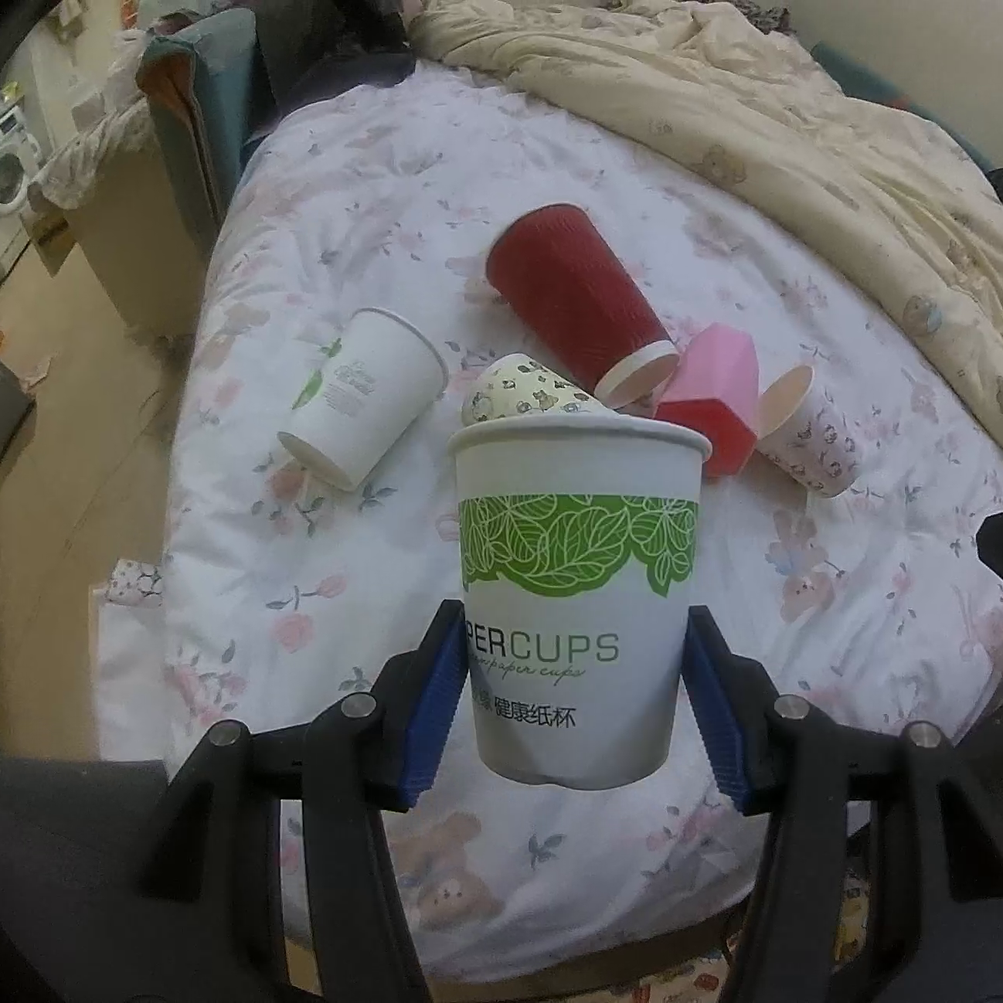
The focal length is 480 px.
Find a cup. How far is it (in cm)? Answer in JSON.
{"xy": [576, 593], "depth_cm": 9.2}
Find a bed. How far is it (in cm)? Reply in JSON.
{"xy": [865, 585], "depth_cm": 27.8}
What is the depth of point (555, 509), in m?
0.09
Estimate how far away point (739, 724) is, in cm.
7.3
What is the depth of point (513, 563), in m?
0.10
